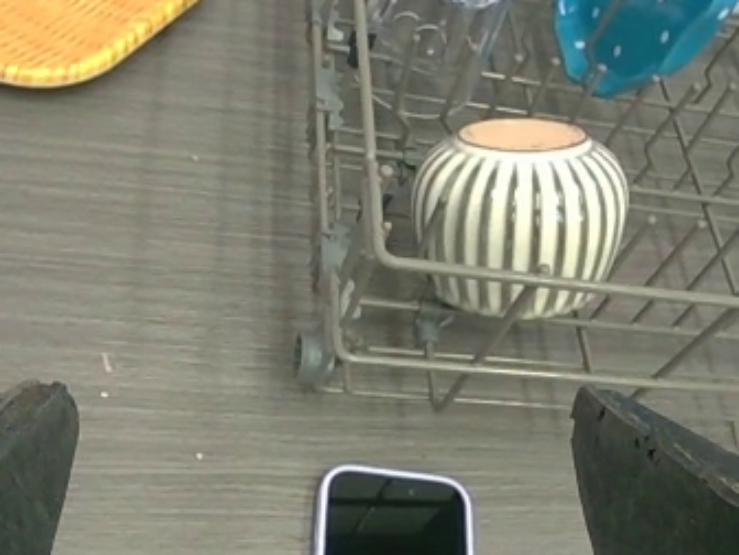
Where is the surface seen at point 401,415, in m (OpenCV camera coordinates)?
(0.016, 0.072, 0.450)

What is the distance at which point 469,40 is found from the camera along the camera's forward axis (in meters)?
0.469

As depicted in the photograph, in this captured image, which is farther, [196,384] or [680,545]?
[196,384]

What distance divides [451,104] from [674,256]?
6.87 inches

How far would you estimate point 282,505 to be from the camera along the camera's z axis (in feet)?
1.334

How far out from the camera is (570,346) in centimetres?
50.2

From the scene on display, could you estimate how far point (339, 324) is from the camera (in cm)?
36.1

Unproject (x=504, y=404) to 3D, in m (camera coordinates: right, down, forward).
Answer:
(0.073, 0.069, 0.469)

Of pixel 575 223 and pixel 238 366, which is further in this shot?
pixel 238 366

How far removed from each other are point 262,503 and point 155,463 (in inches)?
2.13

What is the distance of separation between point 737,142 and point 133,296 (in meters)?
0.452

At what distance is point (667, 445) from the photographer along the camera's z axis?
112 millimetres

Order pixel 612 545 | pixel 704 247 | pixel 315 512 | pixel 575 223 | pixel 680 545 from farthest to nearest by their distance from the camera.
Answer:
pixel 704 247
pixel 315 512
pixel 575 223
pixel 612 545
pixel 680 545

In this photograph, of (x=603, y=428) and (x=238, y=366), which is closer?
(x=603, y=428)

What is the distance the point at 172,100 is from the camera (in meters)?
0.527

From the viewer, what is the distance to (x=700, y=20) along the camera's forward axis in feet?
1.555

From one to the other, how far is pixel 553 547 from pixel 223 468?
6.64 inches

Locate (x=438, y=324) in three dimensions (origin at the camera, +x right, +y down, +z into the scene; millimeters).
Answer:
(38, 26, 479)

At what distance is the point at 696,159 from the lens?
0.618m

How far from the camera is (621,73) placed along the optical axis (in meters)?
0.541

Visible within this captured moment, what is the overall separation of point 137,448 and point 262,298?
0.351 feet

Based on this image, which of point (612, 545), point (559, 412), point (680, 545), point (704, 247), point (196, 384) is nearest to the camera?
point (680, 545)

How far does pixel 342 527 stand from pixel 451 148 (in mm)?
182
